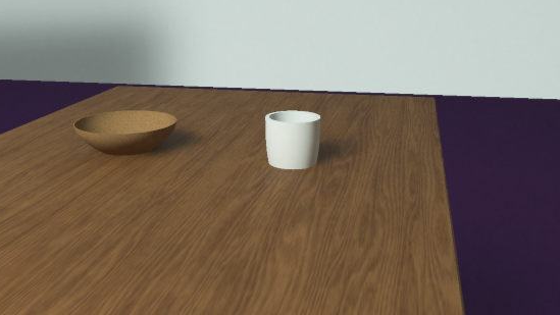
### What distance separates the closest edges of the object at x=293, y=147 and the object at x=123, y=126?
0.13 meters

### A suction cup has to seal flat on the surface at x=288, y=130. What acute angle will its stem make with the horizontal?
1 degree

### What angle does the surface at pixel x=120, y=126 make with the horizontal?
45 degrees

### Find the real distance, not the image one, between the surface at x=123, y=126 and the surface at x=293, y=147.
0.28 meters

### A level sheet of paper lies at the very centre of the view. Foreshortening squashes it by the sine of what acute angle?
17 degrees

